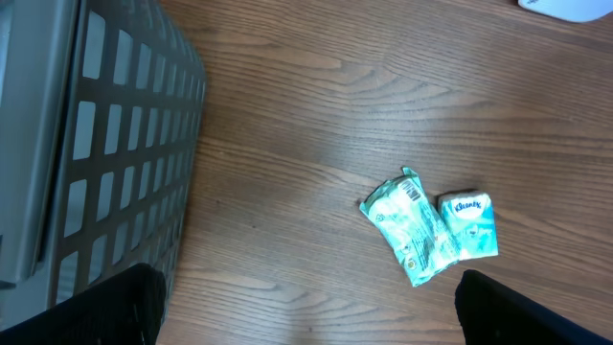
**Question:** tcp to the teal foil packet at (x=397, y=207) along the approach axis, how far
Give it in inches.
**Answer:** 9.2 inches

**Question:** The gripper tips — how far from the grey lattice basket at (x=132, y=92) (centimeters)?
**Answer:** 14.6 centimeters

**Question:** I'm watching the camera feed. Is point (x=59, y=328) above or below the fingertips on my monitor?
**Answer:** below

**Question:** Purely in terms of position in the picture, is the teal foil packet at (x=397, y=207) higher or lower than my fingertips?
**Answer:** higher

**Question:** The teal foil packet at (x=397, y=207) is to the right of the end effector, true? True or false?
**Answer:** true

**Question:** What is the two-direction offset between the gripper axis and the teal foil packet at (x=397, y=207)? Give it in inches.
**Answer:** right 4.0 inches / down 4.7 inches

